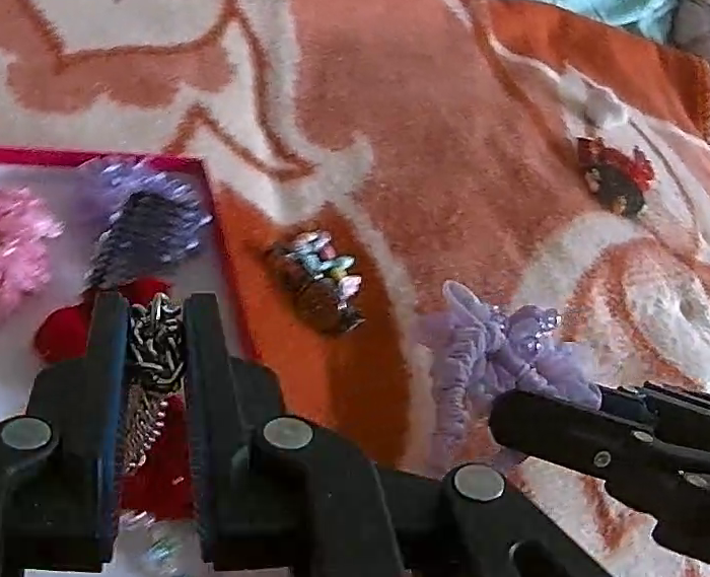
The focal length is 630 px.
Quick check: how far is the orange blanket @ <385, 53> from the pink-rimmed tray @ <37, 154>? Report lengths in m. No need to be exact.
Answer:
approximately 0.37 m
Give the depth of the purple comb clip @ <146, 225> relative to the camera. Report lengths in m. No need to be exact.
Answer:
approximately 0.34 m
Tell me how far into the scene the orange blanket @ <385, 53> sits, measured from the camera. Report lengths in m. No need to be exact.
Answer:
approximately 0.59 m
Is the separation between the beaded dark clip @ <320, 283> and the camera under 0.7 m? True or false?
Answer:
true
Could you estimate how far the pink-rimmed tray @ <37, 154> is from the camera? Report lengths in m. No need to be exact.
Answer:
approximately 0.34 m
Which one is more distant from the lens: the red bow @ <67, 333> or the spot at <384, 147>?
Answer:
the spot at <384, 147>
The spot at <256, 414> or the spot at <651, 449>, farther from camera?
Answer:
the spot at <651, 449>
